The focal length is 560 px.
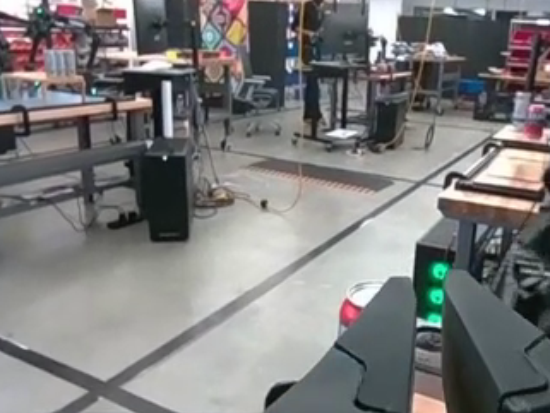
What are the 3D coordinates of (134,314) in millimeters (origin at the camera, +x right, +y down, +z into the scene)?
(-660, 521, 2810)

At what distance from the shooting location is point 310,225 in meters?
3.933

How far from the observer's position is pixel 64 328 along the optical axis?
2.699 metres

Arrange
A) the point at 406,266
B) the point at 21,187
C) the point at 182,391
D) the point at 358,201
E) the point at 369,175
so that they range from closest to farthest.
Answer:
the point at 182,391, the point at 406,266, the point at 21,187, the point at 358,201, the point at 369,175

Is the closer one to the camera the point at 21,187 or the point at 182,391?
the point at 182,391

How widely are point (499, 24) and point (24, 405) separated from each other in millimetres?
5184

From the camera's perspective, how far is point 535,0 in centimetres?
507.2

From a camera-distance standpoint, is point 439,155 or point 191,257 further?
point 439,155

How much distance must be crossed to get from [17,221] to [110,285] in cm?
130.8

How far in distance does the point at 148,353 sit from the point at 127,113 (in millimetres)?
1904

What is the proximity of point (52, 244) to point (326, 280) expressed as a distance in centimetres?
175.9

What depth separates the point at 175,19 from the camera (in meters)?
4.780

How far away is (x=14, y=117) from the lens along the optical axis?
10.281 feet

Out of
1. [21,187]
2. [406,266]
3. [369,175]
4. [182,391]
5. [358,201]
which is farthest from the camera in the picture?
[369,175]

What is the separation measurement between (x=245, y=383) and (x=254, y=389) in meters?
0.063

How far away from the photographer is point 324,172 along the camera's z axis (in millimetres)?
5222

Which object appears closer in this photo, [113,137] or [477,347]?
[477,347]

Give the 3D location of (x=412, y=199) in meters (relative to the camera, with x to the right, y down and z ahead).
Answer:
(1.138, -0.057, 4.483)

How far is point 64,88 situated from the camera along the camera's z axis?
3782mm

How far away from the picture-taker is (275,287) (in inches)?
119.89

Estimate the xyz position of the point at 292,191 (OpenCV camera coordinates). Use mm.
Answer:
(160, -129, 4685)

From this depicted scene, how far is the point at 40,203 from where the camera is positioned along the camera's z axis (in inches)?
141.50

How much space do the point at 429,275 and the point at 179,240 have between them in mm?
1892
